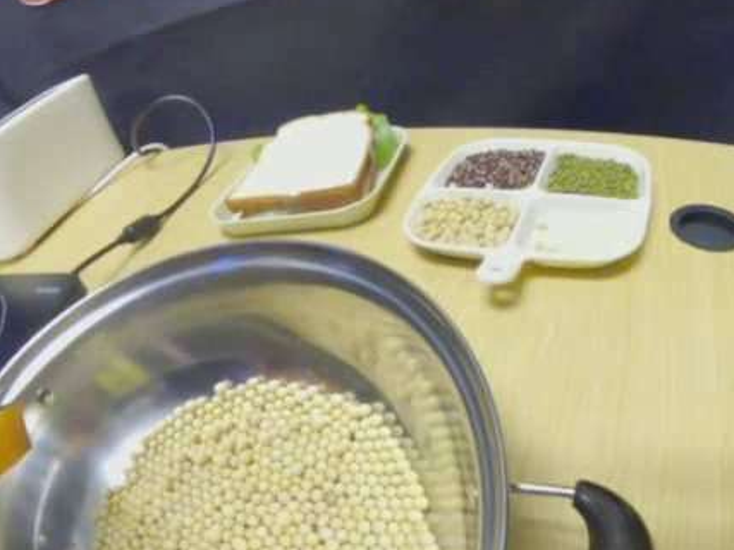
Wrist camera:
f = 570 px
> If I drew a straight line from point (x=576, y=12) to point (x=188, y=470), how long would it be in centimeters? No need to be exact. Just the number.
57
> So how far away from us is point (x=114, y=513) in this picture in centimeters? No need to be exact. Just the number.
25
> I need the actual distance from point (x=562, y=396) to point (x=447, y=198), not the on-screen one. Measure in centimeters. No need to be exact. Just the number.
20
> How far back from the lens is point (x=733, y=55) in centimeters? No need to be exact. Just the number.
45
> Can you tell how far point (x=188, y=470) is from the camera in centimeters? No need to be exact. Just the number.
25
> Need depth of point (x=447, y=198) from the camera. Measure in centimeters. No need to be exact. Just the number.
40
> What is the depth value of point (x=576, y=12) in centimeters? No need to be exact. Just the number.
50
